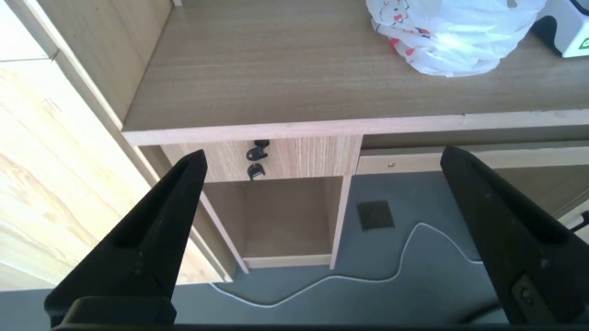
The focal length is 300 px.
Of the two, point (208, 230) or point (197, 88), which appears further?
point (208, 230)

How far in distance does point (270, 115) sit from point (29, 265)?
2.351 feet

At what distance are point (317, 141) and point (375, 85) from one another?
4.90 inches

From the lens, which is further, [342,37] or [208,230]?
[208,230]

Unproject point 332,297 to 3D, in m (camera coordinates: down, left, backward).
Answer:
(0.400, -0.123, -0.980)

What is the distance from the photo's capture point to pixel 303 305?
967 millimetres

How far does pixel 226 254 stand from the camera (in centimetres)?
90.0

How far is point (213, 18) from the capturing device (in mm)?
589

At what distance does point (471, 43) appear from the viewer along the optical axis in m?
0.393

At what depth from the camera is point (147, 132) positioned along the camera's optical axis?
16.61 inches

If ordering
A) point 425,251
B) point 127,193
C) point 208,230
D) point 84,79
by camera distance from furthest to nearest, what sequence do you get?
point 425,251 > point 208,230 > point 127,193 > point 84,79

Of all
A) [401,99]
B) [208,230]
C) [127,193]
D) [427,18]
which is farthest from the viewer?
[208,230]

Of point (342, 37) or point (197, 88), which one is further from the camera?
point (342, 37)

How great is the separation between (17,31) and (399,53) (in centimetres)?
48.0

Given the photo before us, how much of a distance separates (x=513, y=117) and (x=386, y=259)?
0.719 metres

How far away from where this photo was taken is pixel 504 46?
1.335ft

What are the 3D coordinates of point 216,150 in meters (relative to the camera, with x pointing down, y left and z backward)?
(-0.033, 0.118, -0.469)

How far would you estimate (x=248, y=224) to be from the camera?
0.980 meters

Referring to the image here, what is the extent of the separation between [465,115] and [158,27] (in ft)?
1.714

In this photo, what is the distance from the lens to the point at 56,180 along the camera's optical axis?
0.476 metres

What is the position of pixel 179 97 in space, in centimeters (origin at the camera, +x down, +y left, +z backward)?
(-11.2, 17.0, -45.8)

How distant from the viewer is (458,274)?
102.1 centimetres

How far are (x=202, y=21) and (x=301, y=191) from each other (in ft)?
2.030
